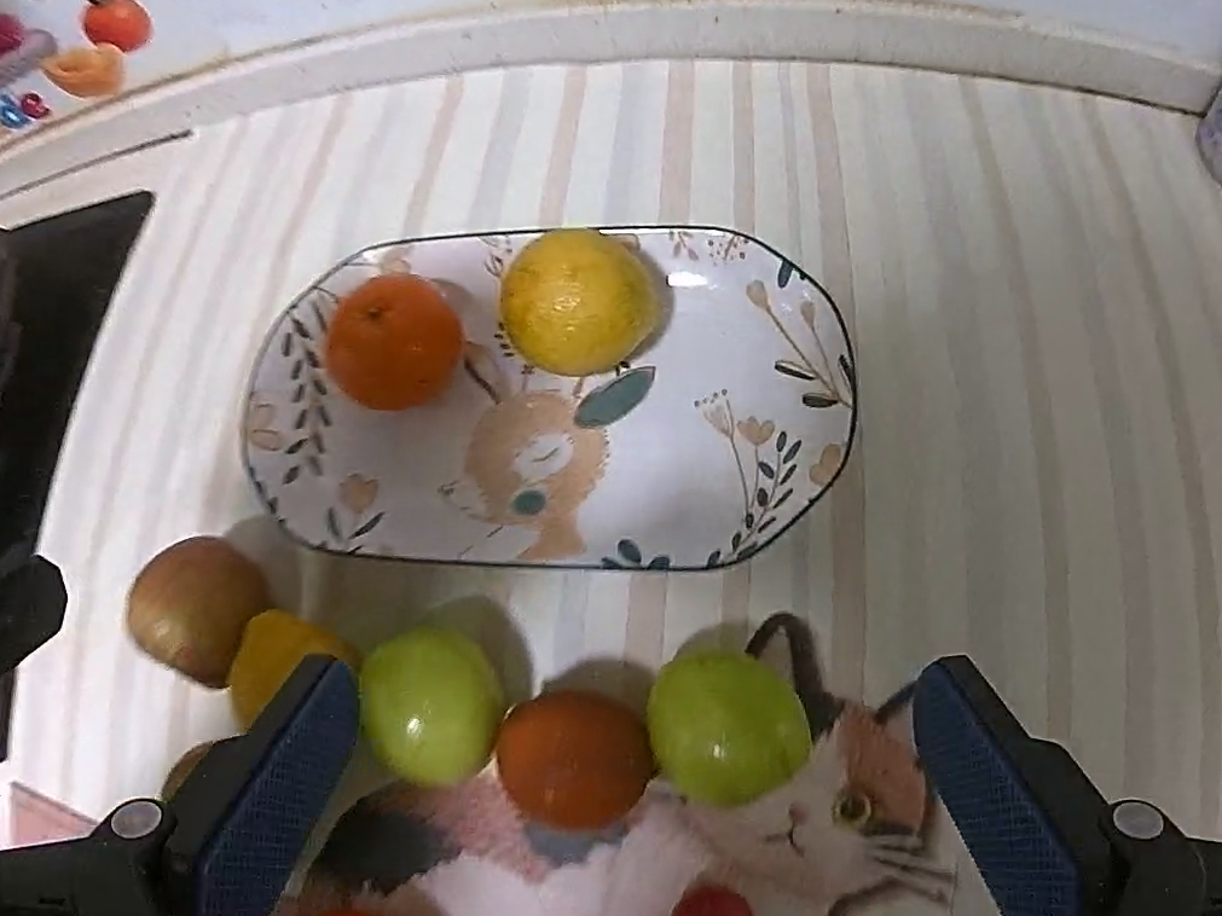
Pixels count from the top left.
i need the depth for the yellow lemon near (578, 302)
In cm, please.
Around 28.2cm.
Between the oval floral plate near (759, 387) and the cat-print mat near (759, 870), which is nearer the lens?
The cat-print mat is the nearer one.
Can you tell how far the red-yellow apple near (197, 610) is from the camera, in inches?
Roughly 10.4in from the viewpoint.
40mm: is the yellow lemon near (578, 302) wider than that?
Yes
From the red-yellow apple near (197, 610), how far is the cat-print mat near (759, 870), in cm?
They're about 24.6cm apart.
